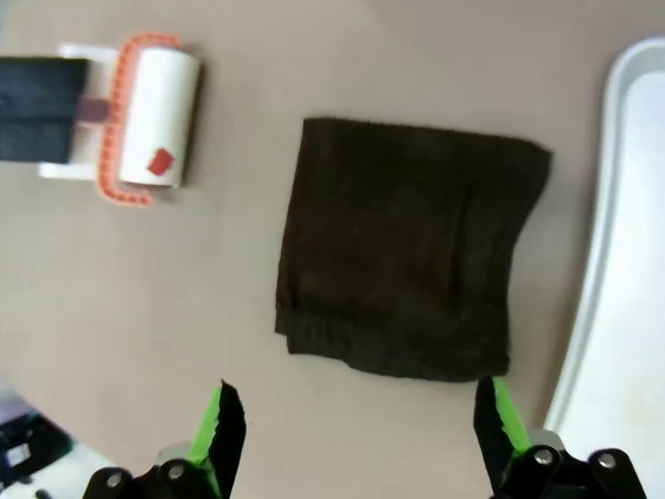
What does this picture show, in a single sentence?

It shows a robot gripper's view of a dark folded cloth on a beige surface, with a pale tray and a few other objects around it.

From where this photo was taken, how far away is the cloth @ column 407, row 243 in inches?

10.6in

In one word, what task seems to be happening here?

Folding

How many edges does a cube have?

A cube has twelve edges.

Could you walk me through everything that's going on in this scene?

A dark, folded cloth lies on a beige surface, with two black and green gripper fingers reaching in from the bottom edge. At the upper left is a white cylinder with a red mark, next to an orange edged piece and a black block-like object. Part of a pale tray with a raised rim shows on the right.

